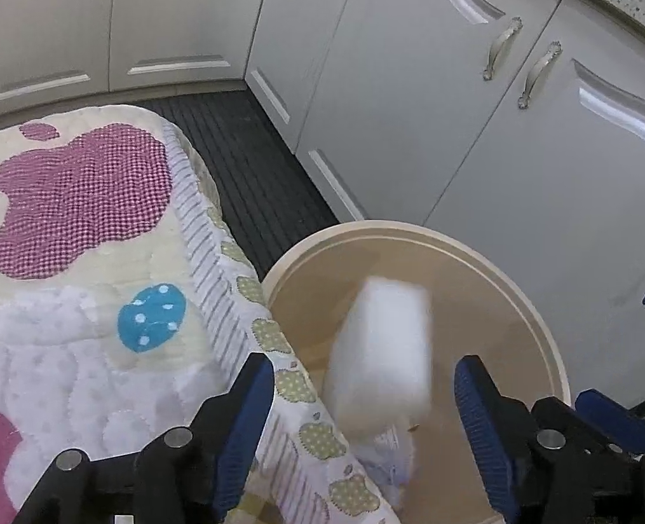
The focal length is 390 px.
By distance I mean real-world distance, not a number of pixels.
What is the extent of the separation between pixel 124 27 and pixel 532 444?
1259 mm

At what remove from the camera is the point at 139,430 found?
129mm

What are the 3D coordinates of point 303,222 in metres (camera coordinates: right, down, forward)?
(-0.046, -0.095, 0.936)

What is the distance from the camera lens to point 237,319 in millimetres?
172

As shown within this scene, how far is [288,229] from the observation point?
0.914 meters

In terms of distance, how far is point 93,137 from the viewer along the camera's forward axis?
0.722ft

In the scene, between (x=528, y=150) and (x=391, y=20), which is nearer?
(x=528, y=150)

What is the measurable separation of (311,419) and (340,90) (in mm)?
778

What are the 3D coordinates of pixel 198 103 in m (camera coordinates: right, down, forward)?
(-0.415, -0.516, 1.169)

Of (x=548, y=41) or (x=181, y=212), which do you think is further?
(x=548, y=41)

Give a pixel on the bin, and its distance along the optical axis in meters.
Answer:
[545,341], 0.305 meters

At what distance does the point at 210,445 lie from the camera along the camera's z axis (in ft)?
0.256

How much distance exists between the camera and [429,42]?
552 millimetres

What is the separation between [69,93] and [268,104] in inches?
25.65

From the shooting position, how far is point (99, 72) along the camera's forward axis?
960 mm

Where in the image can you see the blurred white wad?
[382, 357]

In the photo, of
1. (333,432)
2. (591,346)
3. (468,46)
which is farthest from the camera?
(468,46)

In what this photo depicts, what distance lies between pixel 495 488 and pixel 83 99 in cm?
134.8

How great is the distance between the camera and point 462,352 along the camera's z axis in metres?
0.391
